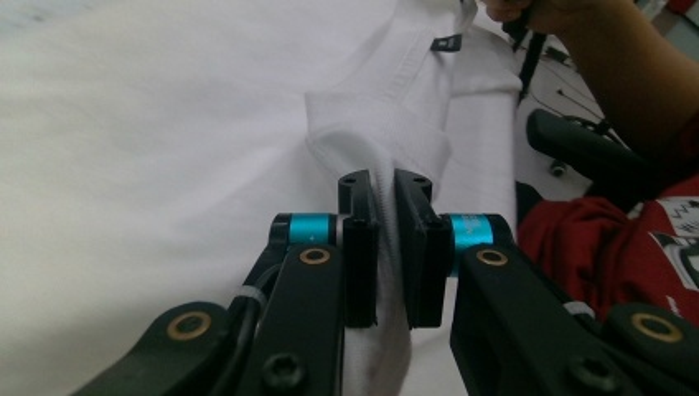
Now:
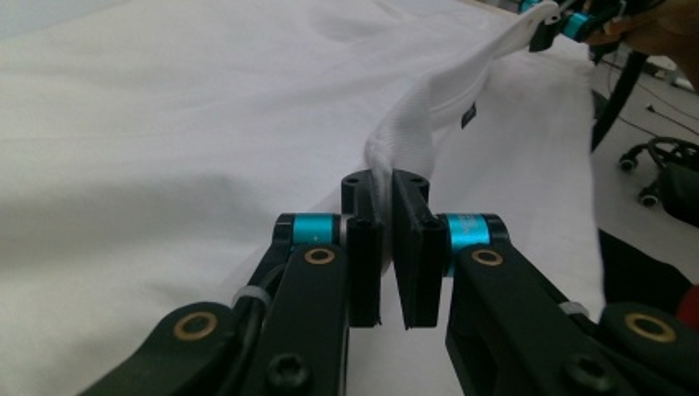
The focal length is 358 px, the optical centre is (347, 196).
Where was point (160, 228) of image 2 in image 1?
[113, 142]
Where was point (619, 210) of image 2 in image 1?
[534, 180]
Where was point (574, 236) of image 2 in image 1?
[491, 160]
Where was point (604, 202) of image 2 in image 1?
[522, 173]
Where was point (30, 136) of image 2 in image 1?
out of view
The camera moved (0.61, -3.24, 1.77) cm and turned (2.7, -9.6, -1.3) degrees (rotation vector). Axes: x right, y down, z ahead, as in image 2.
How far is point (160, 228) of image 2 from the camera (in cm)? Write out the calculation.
In image 1: (113, 142)
Lens distortion: small
With the camera's turn undone = (113, 142) rotated by (-2.7, 9.6, 1.3) degrees = (193, 159)
Shift in y = 159 - 228 = -69 px
Pixels from centre = 159 - 196 = -37 px
Depth = (focal length · move down - pixels from centre · move ahead) / shift = (358 · (-3.24) - (-37) · 1.77) / (-69) = (-1159.92 - (-65.49)) / (-69) = -1094.43 / (-69) = 15.9 cm
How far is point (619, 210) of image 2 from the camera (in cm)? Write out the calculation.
In image 1: (534, 180)
Lens distortion: small
With the camera's turn undone = (534, 180) rotated by (-2.7, 9.6, 1.3) degrees = (619, 202)
Shift in y = 202 - 210 = -8 px, too small to triangulate
Depth ≈ 129.3 cm
